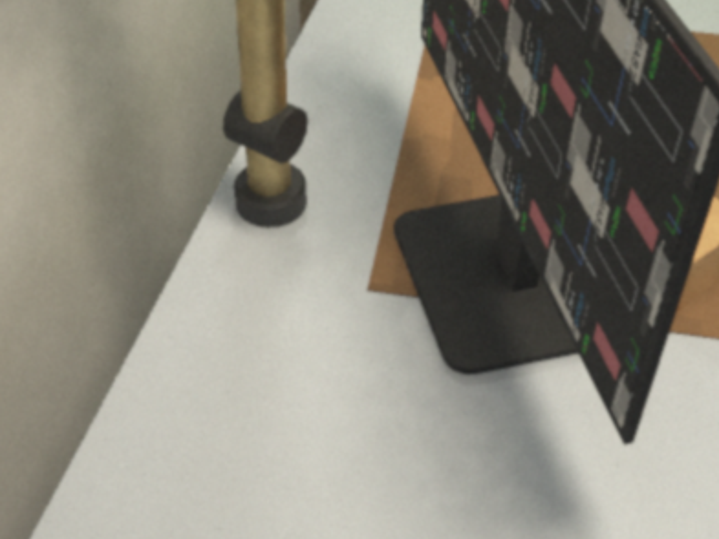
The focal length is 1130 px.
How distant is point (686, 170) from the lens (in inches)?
27.54

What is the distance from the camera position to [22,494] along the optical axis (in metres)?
1.235

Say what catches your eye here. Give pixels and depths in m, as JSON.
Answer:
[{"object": "monitor", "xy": [558, 126], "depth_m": 0.892}]

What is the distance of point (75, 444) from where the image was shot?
135.2 cm

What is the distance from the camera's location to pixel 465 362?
106.0 cm

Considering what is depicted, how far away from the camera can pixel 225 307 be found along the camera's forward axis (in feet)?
3.673

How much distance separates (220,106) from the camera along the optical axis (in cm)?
160.9

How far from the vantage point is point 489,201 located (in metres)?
1.206

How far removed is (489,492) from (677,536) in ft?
0.521

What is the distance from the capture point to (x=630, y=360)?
84.1 centimetres

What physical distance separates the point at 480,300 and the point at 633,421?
0.912 feet

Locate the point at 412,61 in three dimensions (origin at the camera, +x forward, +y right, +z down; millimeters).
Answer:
(1391, 65, -257)

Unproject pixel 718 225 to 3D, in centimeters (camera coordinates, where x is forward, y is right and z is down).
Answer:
(109.4, 34.3, -4.2)
